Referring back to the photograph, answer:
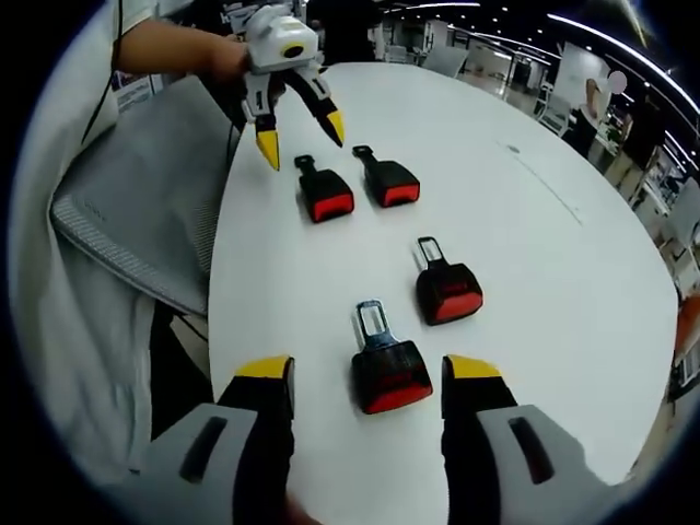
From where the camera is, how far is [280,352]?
17.3 cm

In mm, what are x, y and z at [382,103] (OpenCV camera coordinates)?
(67, -417, 500)

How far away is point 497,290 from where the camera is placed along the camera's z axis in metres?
0.216

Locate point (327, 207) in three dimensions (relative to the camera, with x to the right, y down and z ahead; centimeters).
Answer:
(-3.1, -6.0, 24.3)

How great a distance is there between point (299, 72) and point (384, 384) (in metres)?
0.329

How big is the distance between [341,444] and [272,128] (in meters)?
0.311

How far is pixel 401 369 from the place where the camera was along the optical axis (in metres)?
0.141

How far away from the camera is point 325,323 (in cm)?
19.1

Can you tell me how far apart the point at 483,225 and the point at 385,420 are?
258 millimetres

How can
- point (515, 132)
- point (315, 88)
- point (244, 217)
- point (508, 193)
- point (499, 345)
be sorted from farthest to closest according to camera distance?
point (515, 132) > point (508, 193) > point (244, 217) > point (315, 88) > point (499, 345)

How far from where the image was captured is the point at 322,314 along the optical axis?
7.70 inches

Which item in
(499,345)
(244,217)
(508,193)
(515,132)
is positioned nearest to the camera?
(499,345)

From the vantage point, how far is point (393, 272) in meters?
0.225

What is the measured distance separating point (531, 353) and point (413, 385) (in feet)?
0.466

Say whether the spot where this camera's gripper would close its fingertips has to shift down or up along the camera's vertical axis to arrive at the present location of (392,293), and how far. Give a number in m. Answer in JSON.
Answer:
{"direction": "up", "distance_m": 0.034}

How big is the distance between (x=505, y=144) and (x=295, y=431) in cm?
63.7

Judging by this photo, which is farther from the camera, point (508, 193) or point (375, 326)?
point (508, 193)

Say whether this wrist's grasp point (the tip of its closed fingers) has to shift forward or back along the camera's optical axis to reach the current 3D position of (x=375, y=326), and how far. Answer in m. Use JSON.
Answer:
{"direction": "forward", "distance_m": 0.063}

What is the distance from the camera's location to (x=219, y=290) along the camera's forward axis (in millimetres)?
204

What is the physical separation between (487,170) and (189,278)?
0.477m

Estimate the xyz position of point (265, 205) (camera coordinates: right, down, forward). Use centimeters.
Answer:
(-11.8, -7.5, 27.9)

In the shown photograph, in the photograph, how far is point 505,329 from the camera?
0.188 metres

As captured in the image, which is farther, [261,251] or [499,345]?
[261,251]

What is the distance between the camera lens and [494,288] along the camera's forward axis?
217 millimetres

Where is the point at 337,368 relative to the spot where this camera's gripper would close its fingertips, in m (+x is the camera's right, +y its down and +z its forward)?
(-0.019, 0.020, 0.043)

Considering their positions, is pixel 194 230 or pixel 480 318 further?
pixel 194 230

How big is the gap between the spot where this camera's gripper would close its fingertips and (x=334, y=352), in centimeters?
5.6
